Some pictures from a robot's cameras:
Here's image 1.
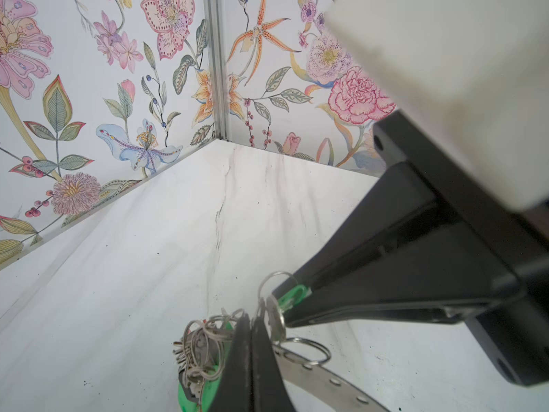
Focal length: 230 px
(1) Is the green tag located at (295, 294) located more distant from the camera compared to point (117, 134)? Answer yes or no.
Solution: No.
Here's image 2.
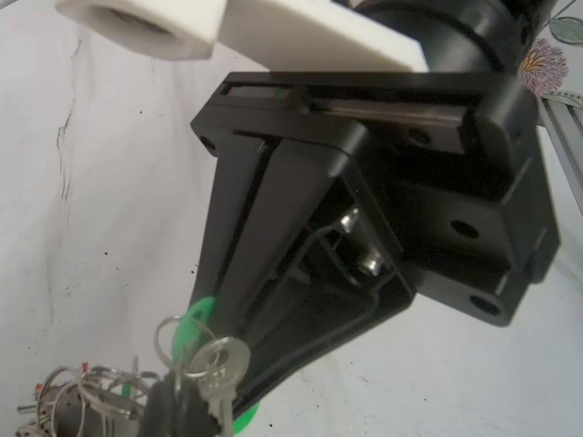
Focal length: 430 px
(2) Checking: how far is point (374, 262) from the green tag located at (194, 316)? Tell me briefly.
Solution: Around 5 cm.
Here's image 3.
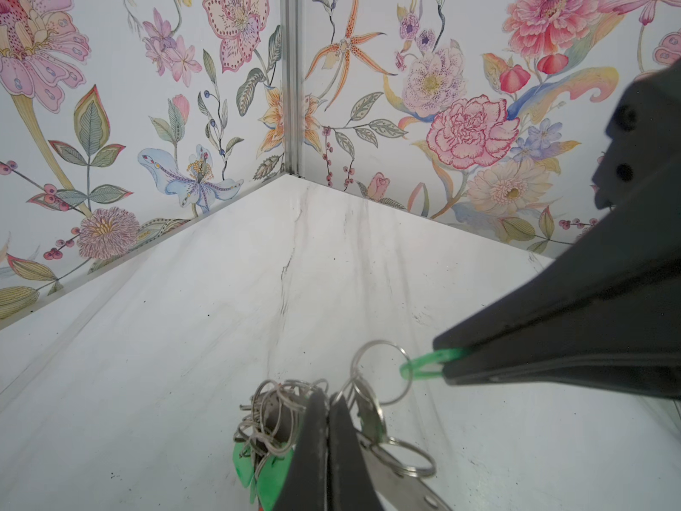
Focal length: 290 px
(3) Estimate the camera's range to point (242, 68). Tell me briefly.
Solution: 56 cm from the camera.
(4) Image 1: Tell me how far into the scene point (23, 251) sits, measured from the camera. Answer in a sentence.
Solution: I'd say 37 cm.
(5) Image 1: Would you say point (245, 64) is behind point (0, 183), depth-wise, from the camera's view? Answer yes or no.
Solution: Yes.
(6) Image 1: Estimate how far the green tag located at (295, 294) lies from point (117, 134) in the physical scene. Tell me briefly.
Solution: About 53 cm.
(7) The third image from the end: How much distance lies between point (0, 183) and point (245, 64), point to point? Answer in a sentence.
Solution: My estimate is 59 cm.
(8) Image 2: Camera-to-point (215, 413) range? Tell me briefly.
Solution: 11 cm from the camera.
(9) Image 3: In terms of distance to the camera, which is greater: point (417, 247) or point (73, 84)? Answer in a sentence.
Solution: The more distant is point (417, 247).
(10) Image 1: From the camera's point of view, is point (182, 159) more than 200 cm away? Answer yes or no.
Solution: No.
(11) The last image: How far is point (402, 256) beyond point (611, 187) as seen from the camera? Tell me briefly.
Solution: Close to 39 cm.
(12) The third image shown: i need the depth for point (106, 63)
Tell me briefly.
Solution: 36 cm.
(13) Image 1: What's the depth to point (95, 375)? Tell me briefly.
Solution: Depth: 23 cm.
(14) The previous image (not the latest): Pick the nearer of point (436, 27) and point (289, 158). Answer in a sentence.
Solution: Point (289, 158) is closer.
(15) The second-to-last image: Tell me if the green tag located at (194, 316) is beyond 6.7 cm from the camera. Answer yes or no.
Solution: Yes.
